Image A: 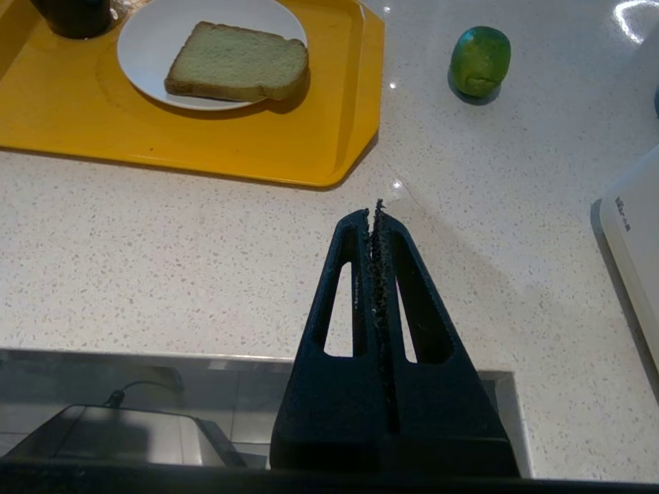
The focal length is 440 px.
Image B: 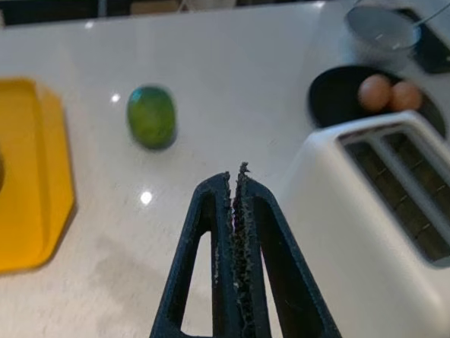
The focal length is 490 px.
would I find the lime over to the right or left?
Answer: left
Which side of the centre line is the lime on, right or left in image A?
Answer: right
